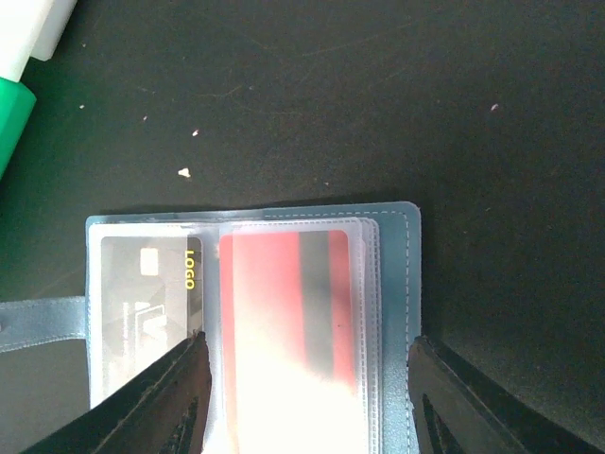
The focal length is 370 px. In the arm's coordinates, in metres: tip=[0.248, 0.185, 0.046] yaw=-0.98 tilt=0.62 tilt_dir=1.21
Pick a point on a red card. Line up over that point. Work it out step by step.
Red card: pixel (288, 347)
Spot straight below the gripper: (340, 333)
Error right in the picture: about -0.019 m
Error up in the picture: about -0.007 m
Picture right, in the arm's axes = (cos(yaw), sin(yaw)) = (cos(-0.98), sin(-0.98)) = (0.557, -0.830)
Picture up, in the arm's axes = (-sin(yaw), cos(yaw)) = (0.830, 0.557)
Move = error right * picture right + error up * picture up = -0.019 * (0.557, -0.830) + (-0.007) * (0.830, 0.557) = (-0.016, 0.012) m
New position = tip + move = (0.248, 0.185) + (-0.016, 0.012) = (0.232, 0.197) m
Length of the move = sqrt((-0.016)^2 + 0.012^2) = 0.02000 m
Lined up before the move (within 0.02 m)? 0.02000 >= 0.02, so no
